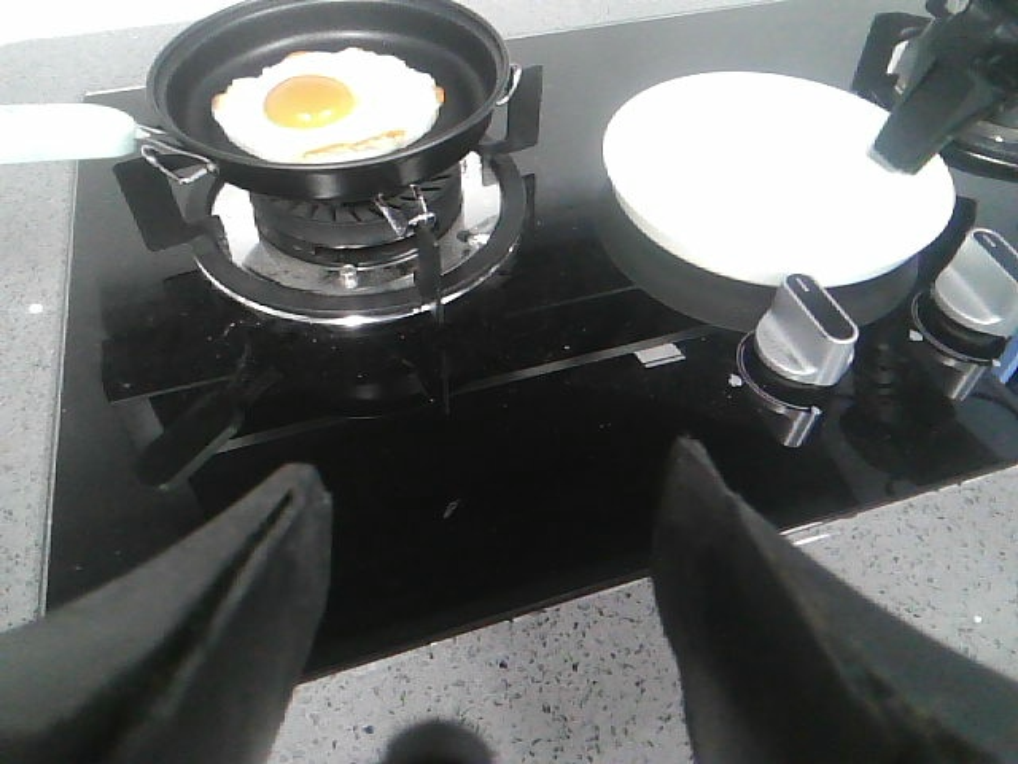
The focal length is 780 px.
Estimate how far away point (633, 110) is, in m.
0.462
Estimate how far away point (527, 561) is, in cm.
28.9
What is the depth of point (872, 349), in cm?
36.2
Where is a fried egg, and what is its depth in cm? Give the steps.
Pixel: (320, 107)
Edge pixels: (214, 114), (442, 98)
Apparent size = √((442 - 214)² + (114 - 98)²) = 229 px
Real size ≈ 10.6 cm
Depth = focal length × real size / apparent size = 780 × 10.6 / 229 = 36.1 cm
